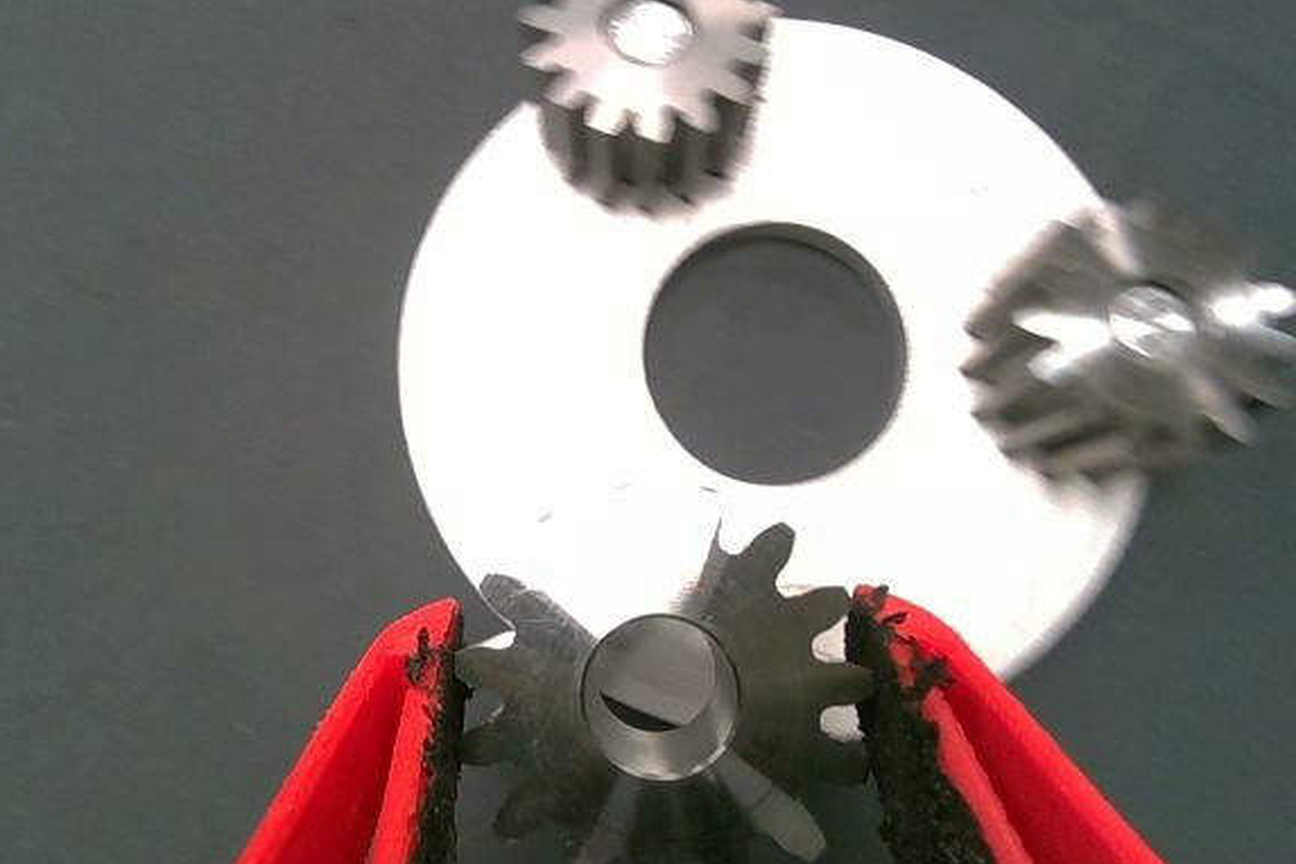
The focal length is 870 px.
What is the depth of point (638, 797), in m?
0.080
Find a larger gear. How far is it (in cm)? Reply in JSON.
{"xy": [666, 736], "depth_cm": 8.5}
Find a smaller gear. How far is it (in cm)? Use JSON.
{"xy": [1132, 347], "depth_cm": 13.3}
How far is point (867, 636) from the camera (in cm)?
8.6
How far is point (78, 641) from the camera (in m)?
0.159
